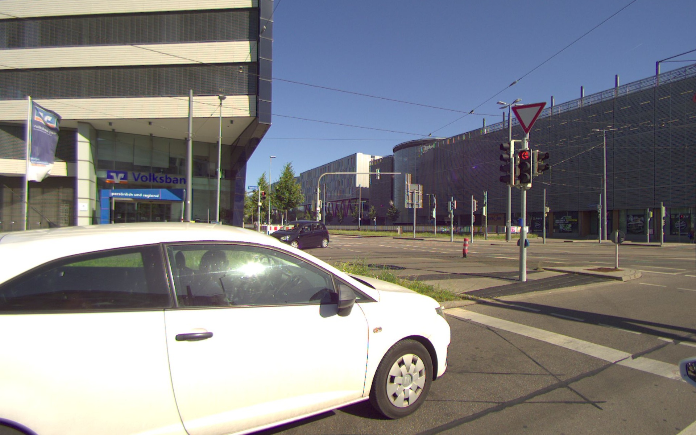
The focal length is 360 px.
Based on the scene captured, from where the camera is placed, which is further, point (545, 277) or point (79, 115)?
point (79, 115)

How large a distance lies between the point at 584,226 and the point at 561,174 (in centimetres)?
967

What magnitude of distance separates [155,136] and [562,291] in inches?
1290

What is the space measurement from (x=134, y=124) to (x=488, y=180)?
70.0 meters

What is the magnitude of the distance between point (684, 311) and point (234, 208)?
30.5m

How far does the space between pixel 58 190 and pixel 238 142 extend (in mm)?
14729

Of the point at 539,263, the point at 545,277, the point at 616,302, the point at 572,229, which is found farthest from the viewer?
the point at 572,229

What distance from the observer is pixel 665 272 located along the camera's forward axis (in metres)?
10.4

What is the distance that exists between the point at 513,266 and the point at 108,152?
104ft

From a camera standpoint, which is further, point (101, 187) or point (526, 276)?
point (101, 187)

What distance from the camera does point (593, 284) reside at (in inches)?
327

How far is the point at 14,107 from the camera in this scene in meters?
26.3

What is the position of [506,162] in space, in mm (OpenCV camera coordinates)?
(3967, -1412, 9071)

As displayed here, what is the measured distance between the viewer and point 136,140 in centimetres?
3040

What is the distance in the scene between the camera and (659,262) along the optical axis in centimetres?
1298

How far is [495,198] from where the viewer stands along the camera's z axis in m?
77.4

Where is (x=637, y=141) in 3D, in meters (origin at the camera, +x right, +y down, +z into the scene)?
(43.46, -11.47, 54.09)

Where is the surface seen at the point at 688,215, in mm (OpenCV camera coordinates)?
(46631, -613, 49201)

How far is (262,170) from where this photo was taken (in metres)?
45.1

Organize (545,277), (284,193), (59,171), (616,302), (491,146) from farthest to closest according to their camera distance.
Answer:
1. (491,146)
2. (284,193)
3. (59,171)
4. (545,277)
5. (616,302)

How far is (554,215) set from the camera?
66139 mm

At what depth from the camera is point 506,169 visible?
9132 millimetres

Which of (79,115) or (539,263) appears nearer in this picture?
(539,263)
